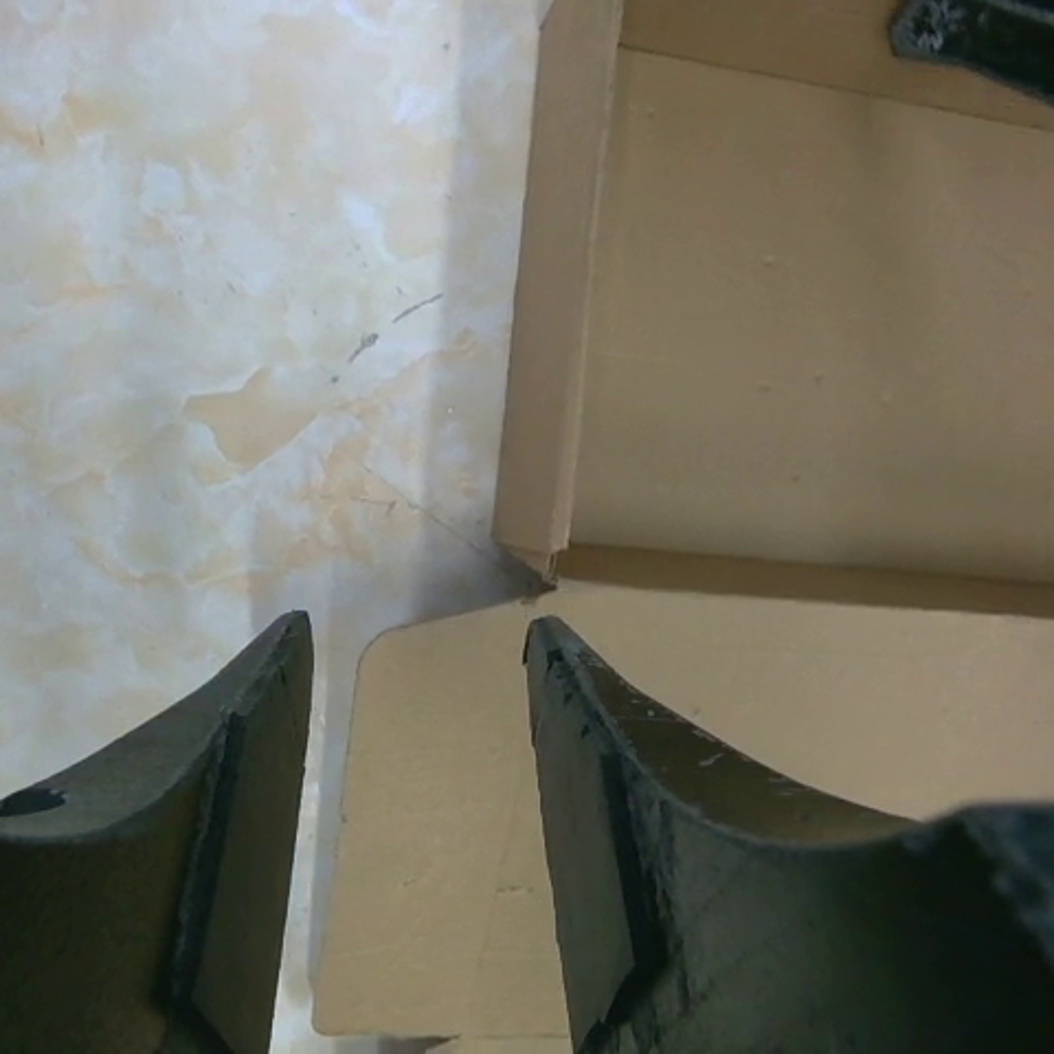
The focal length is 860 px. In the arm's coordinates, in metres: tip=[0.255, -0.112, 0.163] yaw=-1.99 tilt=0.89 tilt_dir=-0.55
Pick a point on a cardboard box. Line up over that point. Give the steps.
Cardboard box: pixel (815, 350)
Going straight down, the gripper lands at: (366, 588)
Offset right in the image ~ 0.169 m
Offset up in the image ~ 0.086 m
Image right, in the arm's axes = (cos(yaw), sin(yaw)) = (cos(-1.99), sin(-1.99)) = (-0.407, -0.913)
Image up, in the arm's axes = (-sin(yaw), cos(yaw)) = (0.913, -0.407)
Move = offset right * image right + offset up * image up = 0.169 * (-0.407, -0.913) + 0.086 * (0.913, -0.407) = (0.010, -0.189) m
Target = tip + move = (0.255, -0.112) + (0.010, -0.189) = (0.265, -0.301) m
Distance to move = sqrt(0.010**2 + (-0.189)**2) = 0.189 m
Lined up to begin with (within 0.02 m)? 0.189 >= 0.02, so no
